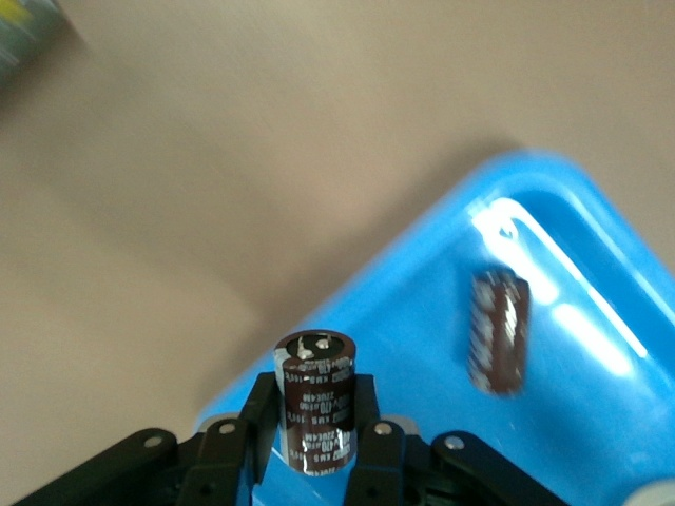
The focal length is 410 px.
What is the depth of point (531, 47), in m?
0.203
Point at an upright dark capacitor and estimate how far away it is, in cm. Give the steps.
Pixel: (314, 385)
Endpoints: (314, 330), (317, 475)
Size in the image = √((317 − 314)² + (475 − 330)²) = 145 px
Actual size ≈ 5.2 cm
Depth = focal length × actual size / size in the image = 410 × 5.2 / 145 = 14.7 cm
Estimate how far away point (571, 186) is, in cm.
18.3
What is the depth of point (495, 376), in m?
0.212
